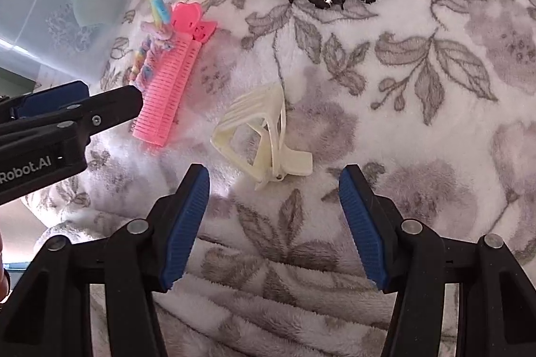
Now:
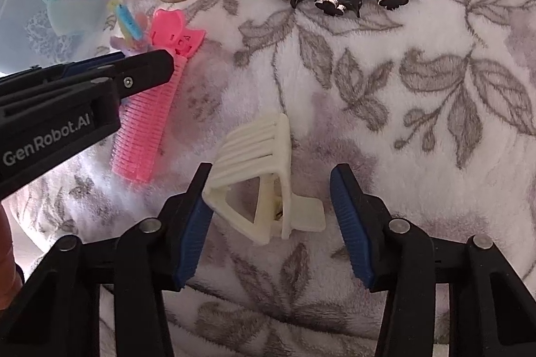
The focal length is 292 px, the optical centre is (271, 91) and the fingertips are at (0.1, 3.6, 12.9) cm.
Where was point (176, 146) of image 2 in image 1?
[190, 116]
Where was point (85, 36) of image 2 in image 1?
[103, 29]
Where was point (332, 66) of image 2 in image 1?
[321, 46]
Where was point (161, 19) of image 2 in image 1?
[181, 10]
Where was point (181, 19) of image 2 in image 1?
[198, 10]
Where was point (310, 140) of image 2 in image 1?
[303, 103]
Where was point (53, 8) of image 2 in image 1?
[78, 2]
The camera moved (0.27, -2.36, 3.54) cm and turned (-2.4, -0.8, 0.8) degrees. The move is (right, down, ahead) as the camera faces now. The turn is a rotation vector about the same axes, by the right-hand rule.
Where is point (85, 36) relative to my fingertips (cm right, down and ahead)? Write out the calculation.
Same point in image 1: (103, 29)
Lens distortion: too large to triangulate
Estimated depth ~ 22.5 cm
Right of the camera ~ -17.0 cm
Down from the camera ~ -5.1 cm
Offset = (right, down, depth) - fingertips = (-17.0, -5.1, 22.5) - (0.1, 3.6, 12.9) = (-17.1, -8.7, 9.6) cm
Between the fingers? no
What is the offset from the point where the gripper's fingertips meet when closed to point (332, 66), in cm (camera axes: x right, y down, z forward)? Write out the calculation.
Same point in image 1: (321, 46)
Lens distortion: small
Corrected for the turn = (321, 46) rotated by (2.4, 0.8, -0.8) degrees = (325, 33)
Disparity in y = 33 - 66 = -33 px
Pixels from centre = 33 - 91 = -58 px
Depth = (focal length * move down - pixels from centre * move ahead) / disparity = (292 * (-2.36) - (-58) * 3.54) / (-33) = (-689.12 - (-205.32)) / (-33) = -483.8 / (-33) = 14.7 cm
Right of the camera = (x - centre x) * depth / focal length = (332 - 271) * 14.7 / 292 = 3.1 cm
Down from the camera = (y - centre y) * depth / focal length = (66 - 91) * 14.7 / 292 = -1.3 cm
Offset = (right, down, depth) - fingertips = (3.1, -1.3, 14.7) - (0.1, 3.6, 12.9) = (3.0, -4.9, 1.8) cm
Between the fingers? no
